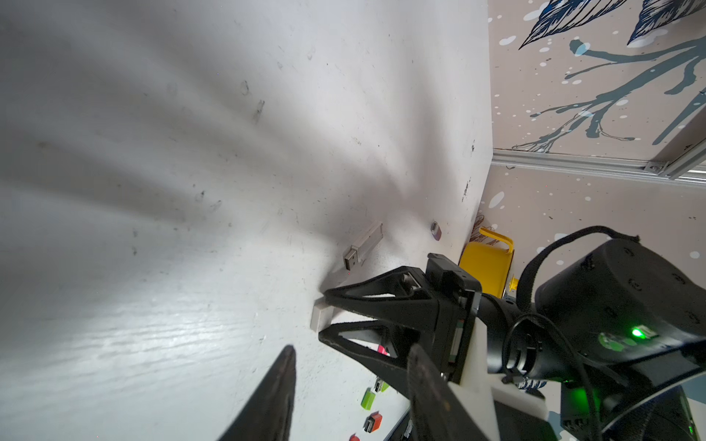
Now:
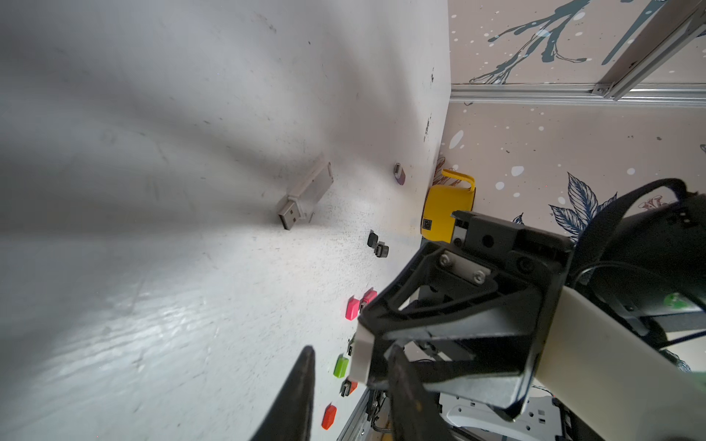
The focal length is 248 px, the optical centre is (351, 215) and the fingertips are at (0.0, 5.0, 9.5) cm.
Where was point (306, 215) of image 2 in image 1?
[361, 261]
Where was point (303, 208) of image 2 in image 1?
[360, 255]
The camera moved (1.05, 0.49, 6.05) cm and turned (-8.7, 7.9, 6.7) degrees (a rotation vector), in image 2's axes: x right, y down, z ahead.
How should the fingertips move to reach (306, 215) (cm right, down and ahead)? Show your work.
Match in image 1: (361, 261)
Lens distortion: small
Without the rotation = (361, 261) rotated by (8.7, -7.9, -6.7) degrees = (330, 223)
Disparity in x = 330 - 306 = 24 px
Pixels from centre = 330 - 351 = -21 px
Depth = (focal length * move right - pixels from centre * move ahead) / disparity = (248 * 1.05 - (-21) * 6.05) / 24 = (260.4 - (-127.05)) / 24 = 387.45 / 24 = 16.1 cm
Right of the camera = (x - centre x) * depth / focal length = (306 - 351) * 16.1 / 248 = -2.9 cm
Down from the camera = (y - centre y) * depth / focal length = (215 - 215) * 16.1 / 248 = 0.0 cm
From the fingertips = (right, down, depth) - fingertips = (-2.9, 0.0, 16.1) - (0.0, 5.0, 9.5) = (-2.9, -5.0, 6.6) cm
Is that point where the fingertips would close? no
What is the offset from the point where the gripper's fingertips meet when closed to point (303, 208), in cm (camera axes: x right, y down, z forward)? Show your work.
Match in image 1: (360, 255)
Lens distortion: small
Without the rotation = (360, 255) rotated by (8.7, -7.9, -6.7) degrees = (328, 218)
Disparity in x = 328 - 303 = 25 px
Pixels from centre = 328 - 351 = -23 px
Depth = (focal length * move right - pixels from centre * move ahead) / disparity = (248 * 1.05 - (-23) * 6.05) / 25 = (260.4 - (-139.15)) / 25 = 399.55 / 25 = 16.0 cm
Right of the camera = (x - centre x) * depth / focal length = (303 - 351) * 16.0 / 248 = -3.1 cm
Down from the camera = (y - centre y) * depth / focal length = (208 - 215) * 16.0 / 248 = -0.5 cm
From the fingertips = (right, down, depth) - fingertips = (-3.1, -0.5, 16.0) - (0.0, 5.0, 9.5) = (-3.1, -5.5, 6.5) cm
Is that point where the fingertips would close? no
